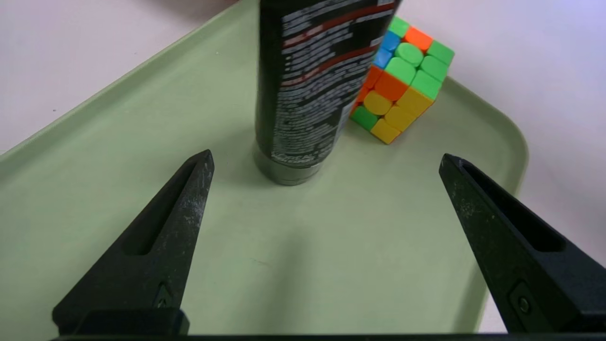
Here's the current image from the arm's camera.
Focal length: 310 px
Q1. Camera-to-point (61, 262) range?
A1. about 155 millimetres

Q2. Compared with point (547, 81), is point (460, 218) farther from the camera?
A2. no

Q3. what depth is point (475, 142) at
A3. about 258 millimetres

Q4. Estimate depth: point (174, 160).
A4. about 192 millimetres

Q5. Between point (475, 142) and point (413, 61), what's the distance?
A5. about 108 millimetres

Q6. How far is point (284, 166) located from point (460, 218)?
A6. about 99 millimetres

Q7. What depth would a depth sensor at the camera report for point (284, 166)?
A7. about 177 millimetres

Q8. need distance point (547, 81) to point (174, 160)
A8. about 379 millimetres

